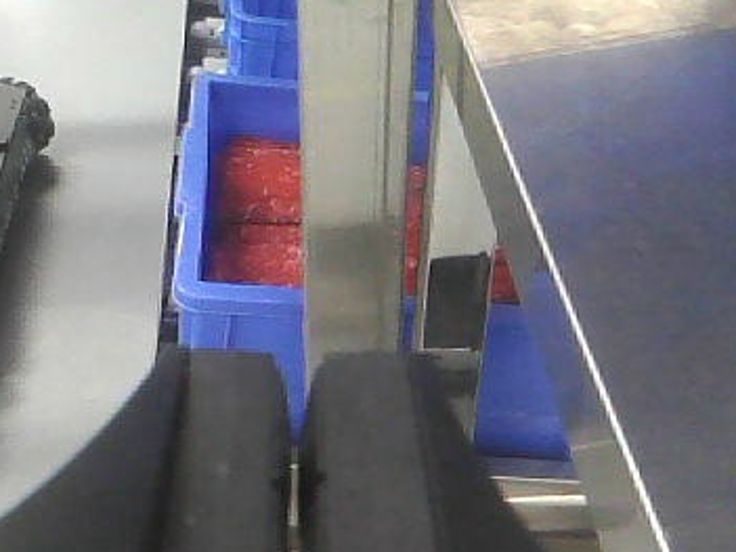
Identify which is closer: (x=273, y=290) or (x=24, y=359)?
(x=273, y=290)

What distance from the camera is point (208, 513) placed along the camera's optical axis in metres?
0.089

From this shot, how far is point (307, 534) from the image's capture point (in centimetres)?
9.1

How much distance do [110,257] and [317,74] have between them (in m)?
1.025

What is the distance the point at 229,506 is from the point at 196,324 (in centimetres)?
67.2

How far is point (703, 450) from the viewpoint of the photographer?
0.273 m

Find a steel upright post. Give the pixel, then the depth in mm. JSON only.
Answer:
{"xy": [357, 38], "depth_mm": 526}

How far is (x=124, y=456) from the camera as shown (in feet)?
0.304

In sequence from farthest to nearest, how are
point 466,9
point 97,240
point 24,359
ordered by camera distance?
point 97,240 > point 24,359 > point 466,9

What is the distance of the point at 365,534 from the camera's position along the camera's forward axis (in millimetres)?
88

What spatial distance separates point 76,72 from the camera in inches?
84.76

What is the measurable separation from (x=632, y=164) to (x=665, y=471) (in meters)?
0.148

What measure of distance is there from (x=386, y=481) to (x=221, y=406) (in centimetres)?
2.0

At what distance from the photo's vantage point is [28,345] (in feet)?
4.146

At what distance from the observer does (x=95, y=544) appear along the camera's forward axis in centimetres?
7.9

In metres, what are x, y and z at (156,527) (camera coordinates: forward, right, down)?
(0.083, -0.017, 0.020)

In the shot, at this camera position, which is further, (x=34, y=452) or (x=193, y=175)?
(x=34, y=452)

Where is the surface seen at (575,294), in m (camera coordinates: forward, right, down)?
(0.322, 0.062, 0.005)
